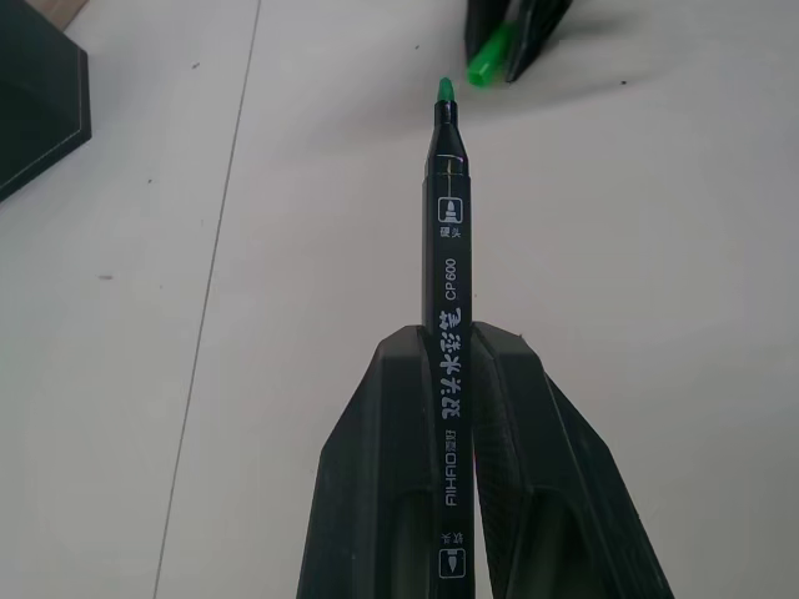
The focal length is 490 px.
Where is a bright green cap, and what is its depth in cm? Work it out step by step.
Pixel: (481, 71)
Edges: (473, 84), (510, 26)
Size in pixels = √((510 - 473)² + (84 - 26)²) = 69 px
Physical size ≈ 3.1 cm
Distance = focal length · physical size / size in pixels = 490 · 3.1 / 69 = 22.0 cm
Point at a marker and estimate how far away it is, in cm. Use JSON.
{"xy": [447, 199], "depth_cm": 9.9}
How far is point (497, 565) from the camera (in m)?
0.070
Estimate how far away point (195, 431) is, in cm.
25.4
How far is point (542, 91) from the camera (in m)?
0.231
